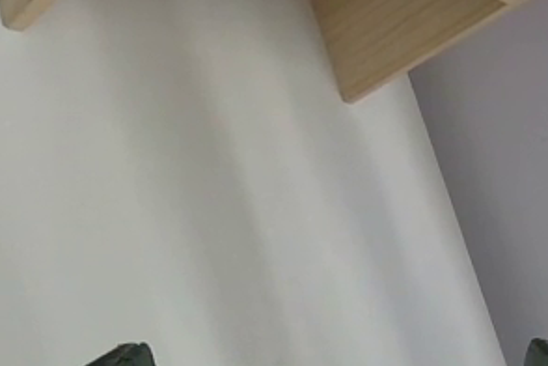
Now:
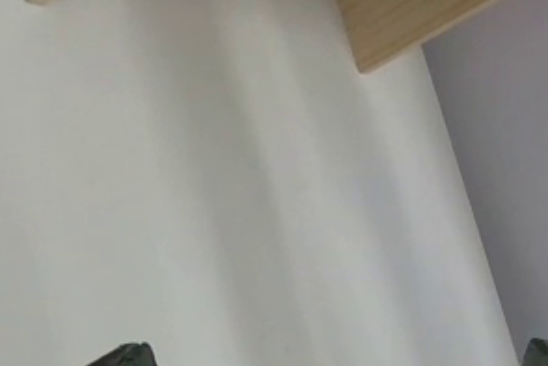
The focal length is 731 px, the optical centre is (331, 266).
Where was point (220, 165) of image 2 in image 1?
[206, 182]
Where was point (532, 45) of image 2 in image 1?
[510, 61]
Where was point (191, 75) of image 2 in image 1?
[174, 97]
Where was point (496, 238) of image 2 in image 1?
[483, 250]
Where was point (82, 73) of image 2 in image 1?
[68, 96]
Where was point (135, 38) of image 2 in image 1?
[119, 62]
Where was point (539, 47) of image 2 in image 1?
[517, 63]
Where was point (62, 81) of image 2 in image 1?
[48, 103]
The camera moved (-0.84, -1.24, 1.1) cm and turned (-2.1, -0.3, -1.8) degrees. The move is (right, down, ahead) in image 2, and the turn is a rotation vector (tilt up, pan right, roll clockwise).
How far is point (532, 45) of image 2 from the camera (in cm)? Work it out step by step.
Same point in image 1: (510, 61)
Lens distortion: small
Without the rotation = (510, 61) rotated by (2.1, 0.3, 1.8) degrees = (523, 37)
Disparity in x = 523 - 532 = -9 px, too small to triangulate
Depth ~ 87.5 cm
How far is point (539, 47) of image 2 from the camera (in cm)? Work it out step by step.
Same point in image 1: (517, 63)
Lens distortion: small
Without the rotation = (517, 63) rotated by (2.1, 0.3, 1.8) degrees = (530, 40)
Disparity in x = 530 - 539 = -9 px, too small to triangulate
Depth ~ 86.9 cm
